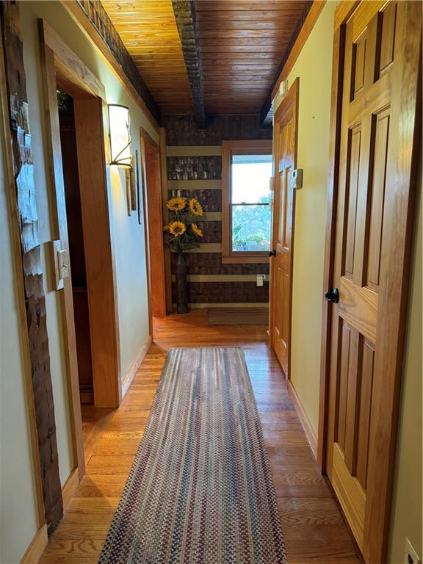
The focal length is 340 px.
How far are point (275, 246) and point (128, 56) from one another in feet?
6.57

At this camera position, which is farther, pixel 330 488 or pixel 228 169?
pixel 228 169

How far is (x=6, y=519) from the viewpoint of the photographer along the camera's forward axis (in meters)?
1.10

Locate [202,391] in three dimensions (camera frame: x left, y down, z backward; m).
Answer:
(0.07, 0.83, -2.56)

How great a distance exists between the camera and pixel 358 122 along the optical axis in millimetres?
1301

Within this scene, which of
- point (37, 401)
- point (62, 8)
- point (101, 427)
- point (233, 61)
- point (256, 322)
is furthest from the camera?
point (256, 322)

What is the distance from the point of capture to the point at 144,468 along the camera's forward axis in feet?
5.86

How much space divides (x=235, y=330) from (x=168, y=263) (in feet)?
4.58

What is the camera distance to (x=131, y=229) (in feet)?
9.26

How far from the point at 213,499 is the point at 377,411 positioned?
3.01ft

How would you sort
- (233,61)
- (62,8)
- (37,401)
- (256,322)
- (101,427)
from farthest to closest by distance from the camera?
1. (256,322)
2. (233,61)
3. (101,427)
4. (62,8)
5. (37,401)

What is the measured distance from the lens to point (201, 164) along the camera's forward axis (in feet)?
14.8

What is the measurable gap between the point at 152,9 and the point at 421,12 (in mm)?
1842

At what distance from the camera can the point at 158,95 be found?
3678mm

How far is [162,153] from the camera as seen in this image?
4379 millimetres

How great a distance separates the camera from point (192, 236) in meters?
4.57

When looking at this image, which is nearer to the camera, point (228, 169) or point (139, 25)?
point (139, 25)

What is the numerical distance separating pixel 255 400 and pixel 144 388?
2.84ft

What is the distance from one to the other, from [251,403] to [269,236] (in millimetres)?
2811

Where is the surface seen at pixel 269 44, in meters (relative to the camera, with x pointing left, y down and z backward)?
(-0.44, -1.79, -2.55)

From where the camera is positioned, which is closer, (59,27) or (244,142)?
(59,27)

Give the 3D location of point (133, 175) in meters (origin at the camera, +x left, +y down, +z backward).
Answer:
(0.63, -0.86, -2.72)

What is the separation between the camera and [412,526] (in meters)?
0.94
